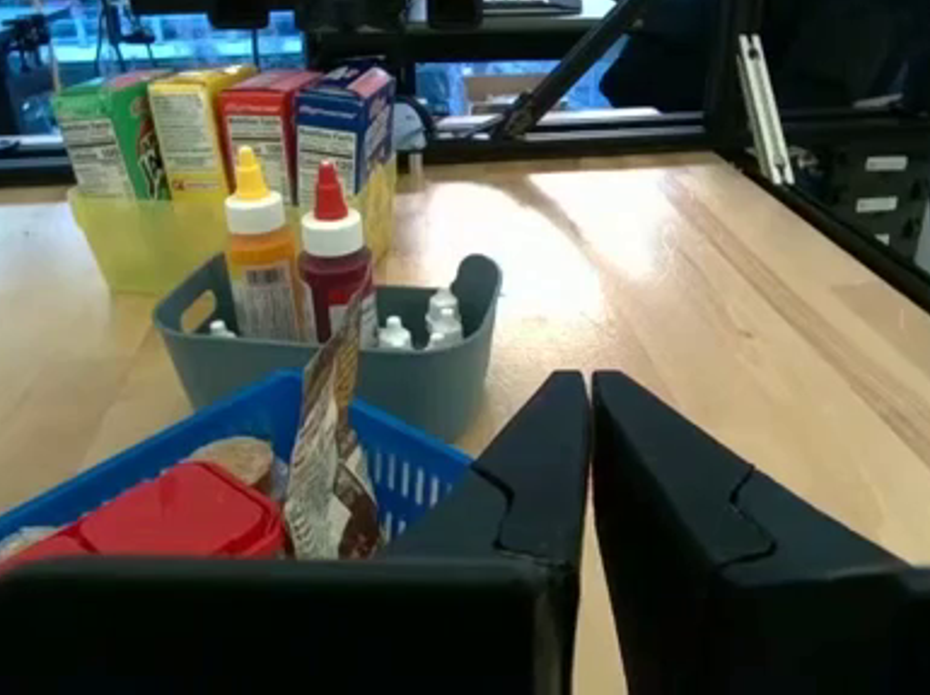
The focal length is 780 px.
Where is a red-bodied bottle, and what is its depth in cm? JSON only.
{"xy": [334, 259], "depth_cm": 35.4}
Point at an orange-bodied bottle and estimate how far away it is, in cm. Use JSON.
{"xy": [264, 252], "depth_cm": 38.2}
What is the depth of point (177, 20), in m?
1.168
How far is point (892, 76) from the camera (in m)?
0.851
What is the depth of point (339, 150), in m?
0.473
